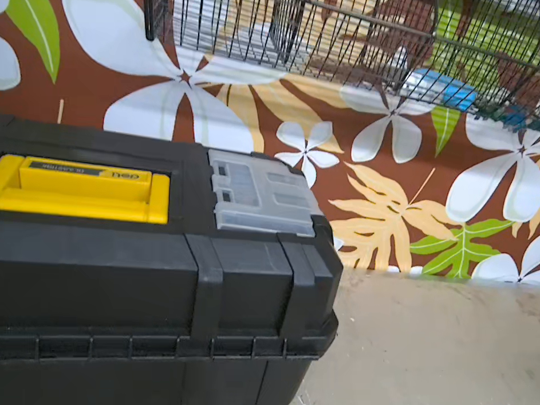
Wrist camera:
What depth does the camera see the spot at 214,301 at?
27.0 centimeters.
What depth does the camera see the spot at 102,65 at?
45.8 centimeters.
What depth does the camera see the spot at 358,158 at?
55.5 centimeters.
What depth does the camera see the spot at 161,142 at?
38.6 centimeters.
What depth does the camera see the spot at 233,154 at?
39.5 centimeters.
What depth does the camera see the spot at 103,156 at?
33.8 centimeters.
